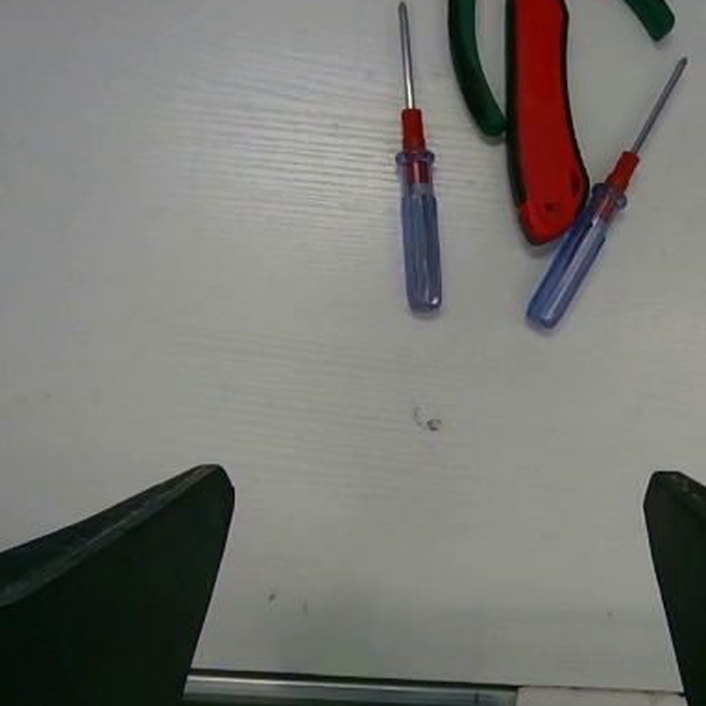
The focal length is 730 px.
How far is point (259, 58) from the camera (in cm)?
36.6
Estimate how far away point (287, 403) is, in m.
0.372
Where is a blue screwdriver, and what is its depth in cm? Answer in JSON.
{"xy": [420, 206], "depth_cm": 36.3}
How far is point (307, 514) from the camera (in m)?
0.374
